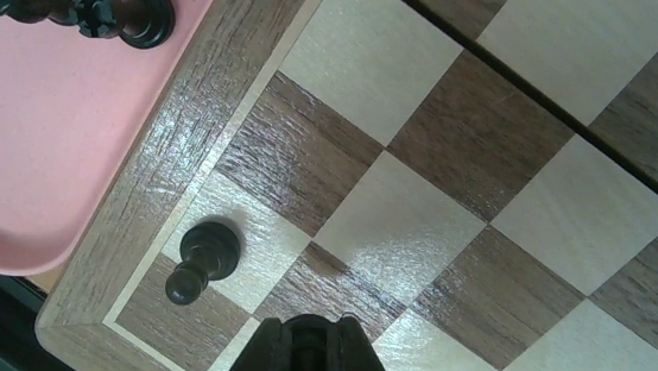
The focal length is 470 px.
Query: Can you tell whether the black pawn @ (209, 246) is broader than 30 millimetres? Reply YES or NO.
Result: NO
Query: Which of these two is further from the camera: the pink tray @ (38, 108), the black pawn @ (209, 246)?
Result: pink tray
